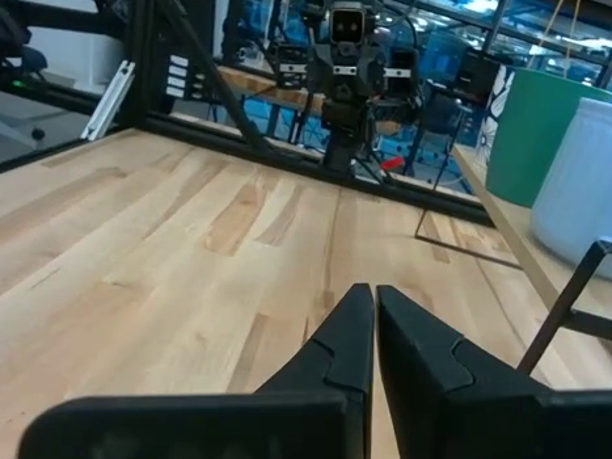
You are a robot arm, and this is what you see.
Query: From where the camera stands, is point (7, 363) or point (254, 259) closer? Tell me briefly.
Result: It's point (7, 363).
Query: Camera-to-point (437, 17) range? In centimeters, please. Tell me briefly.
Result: It's about 455.0cm away.
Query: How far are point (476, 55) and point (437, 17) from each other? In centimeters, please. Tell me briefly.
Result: I get 80.9cm.
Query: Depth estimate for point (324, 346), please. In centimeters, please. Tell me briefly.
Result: Roughly 7.1cm from the viewpoint.
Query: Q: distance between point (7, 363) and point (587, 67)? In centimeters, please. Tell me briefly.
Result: Approximately 557.1cm.
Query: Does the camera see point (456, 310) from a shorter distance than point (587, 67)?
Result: Yes.
